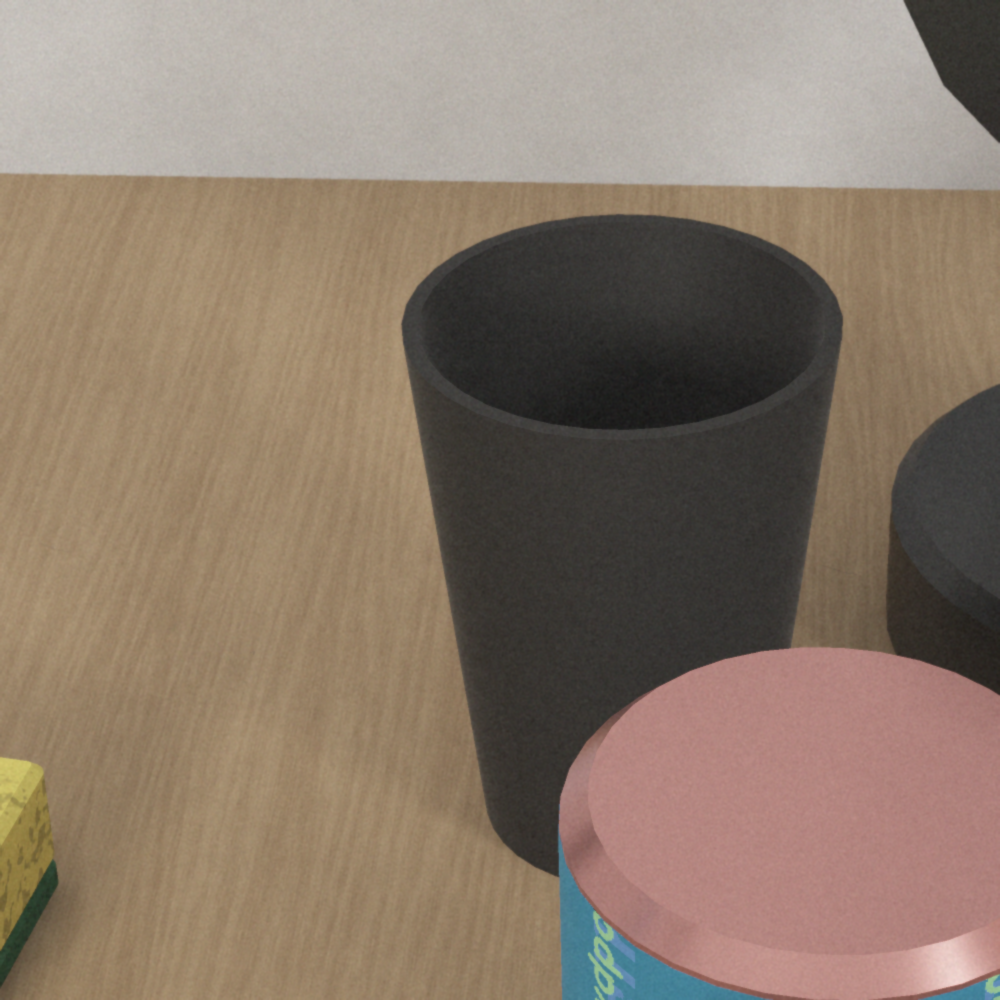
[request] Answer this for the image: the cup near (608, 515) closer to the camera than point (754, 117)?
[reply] Yes.
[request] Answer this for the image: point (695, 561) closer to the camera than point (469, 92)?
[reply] Yes.
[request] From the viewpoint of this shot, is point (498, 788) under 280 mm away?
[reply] No.
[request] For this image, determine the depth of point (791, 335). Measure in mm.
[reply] 563 mm.
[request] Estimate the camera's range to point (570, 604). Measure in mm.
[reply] 539 mm.
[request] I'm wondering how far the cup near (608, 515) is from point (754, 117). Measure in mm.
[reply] 292 mm.
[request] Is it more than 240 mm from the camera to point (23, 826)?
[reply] Yes.
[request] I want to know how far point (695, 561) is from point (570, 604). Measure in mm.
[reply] 23 mm.
